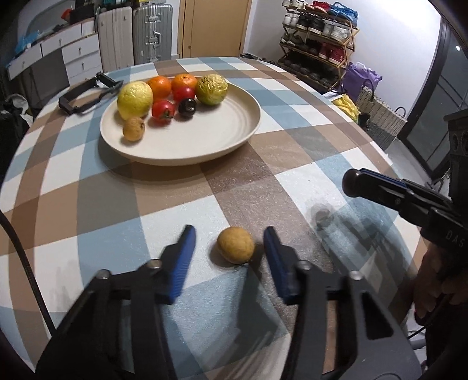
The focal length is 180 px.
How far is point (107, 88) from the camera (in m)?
0.27
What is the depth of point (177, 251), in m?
0.09
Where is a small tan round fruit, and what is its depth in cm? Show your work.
Position in the image: (235, 245)
Edges: (224, 258), (248, 231)
Span in the image = √((248 − 224)² + (258 − 231)²) = 36 px
Physical span ≈ 2.3 cm
Depth = focal length × physical span / span in the image = 180 × 2.3 / 36 = 11.5 cm
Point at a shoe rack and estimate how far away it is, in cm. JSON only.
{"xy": [319, 44], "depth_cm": 105.0}
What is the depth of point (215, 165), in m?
0.17
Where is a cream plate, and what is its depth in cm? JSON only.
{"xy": [234, 129], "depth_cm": 20.9}
